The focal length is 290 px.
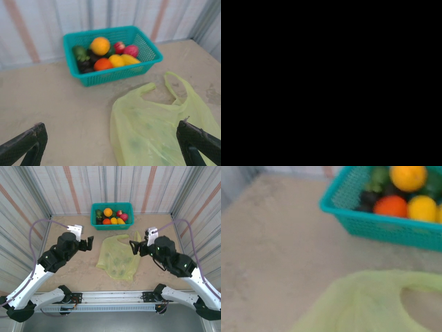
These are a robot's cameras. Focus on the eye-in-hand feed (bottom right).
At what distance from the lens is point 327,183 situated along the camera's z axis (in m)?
0.79

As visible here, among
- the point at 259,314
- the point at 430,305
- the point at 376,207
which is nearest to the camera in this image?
the point at 430,305

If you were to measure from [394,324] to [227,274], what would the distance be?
0.39 metres

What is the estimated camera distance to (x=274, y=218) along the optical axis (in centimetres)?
74.6

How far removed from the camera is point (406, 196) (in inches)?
24.59

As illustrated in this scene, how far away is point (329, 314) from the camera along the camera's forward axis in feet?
1.69

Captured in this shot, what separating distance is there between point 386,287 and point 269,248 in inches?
11.69

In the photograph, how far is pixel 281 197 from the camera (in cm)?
79.9

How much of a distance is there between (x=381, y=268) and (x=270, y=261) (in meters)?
0.25

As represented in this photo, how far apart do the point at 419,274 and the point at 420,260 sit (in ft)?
0.12

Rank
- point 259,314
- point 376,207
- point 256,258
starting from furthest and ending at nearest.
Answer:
point 256,258 → point 376,207 → point 259,314

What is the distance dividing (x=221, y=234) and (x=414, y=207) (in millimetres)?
494

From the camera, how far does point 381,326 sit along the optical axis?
480 millimetres

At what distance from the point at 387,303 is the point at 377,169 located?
32.4 cm

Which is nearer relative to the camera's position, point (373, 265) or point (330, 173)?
point (373, 265)

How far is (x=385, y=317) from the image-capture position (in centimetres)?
48.8

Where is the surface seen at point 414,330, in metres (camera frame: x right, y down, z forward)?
(0.137, 0.133, 0.459)

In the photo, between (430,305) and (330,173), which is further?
(330,173)

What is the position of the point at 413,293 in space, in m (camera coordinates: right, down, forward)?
(0.148, 0.079, 0.504)

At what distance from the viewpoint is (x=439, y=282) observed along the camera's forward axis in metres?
0.50

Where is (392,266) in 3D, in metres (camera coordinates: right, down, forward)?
(0.119, 0.035, 0.554)

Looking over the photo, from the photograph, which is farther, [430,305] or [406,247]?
[406,247]

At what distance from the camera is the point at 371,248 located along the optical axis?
59.5 cm
